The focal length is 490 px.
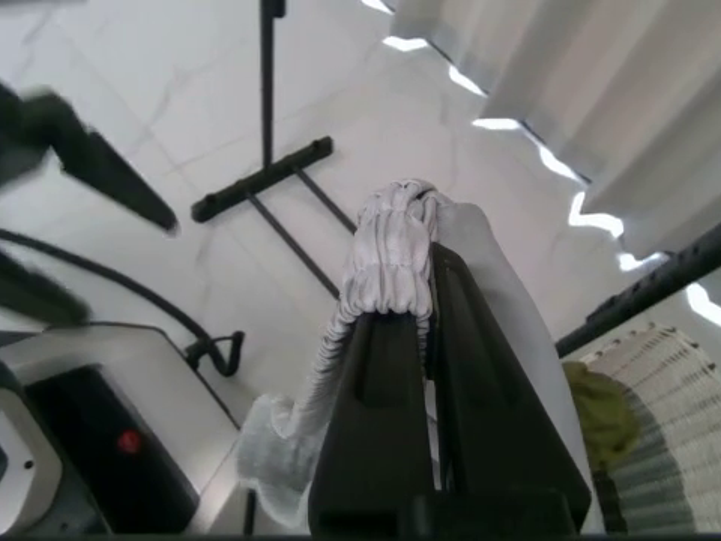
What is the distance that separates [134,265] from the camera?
3.434 ft

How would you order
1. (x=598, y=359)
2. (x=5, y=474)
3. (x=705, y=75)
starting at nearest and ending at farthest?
(x=5, y=474) → (x=598, y=359) → (x=705, y=75)

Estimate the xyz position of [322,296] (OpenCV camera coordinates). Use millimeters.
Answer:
(-87, 58, 1085)

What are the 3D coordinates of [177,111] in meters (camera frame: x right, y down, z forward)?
(-0.478, -0.415, 1.263)

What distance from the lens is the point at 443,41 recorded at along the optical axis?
144.7 cm

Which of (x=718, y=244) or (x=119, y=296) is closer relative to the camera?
(x=718, y=244)

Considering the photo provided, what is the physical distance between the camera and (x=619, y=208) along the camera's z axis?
48.30 inches

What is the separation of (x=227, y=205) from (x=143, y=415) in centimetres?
58.5

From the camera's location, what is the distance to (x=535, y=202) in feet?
4.31

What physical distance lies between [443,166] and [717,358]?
0.86 metres

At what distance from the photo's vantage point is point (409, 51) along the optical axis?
1.52 metres

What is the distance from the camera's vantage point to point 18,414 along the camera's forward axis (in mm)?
447

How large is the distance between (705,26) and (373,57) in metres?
0.88

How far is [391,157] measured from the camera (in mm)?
1308

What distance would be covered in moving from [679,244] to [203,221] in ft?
3.78

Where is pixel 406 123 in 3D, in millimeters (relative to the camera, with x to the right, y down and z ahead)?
(130, -421, 1375)

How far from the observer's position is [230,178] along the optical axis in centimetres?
119.6

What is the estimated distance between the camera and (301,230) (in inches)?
45.54

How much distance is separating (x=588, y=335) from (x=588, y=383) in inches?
5.58

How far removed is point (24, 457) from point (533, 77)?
132.8 centimetres

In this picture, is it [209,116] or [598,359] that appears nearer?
[598,359]

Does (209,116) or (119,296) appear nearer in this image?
(119,296)

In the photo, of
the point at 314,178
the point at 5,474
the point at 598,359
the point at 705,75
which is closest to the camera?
the point at 5,474
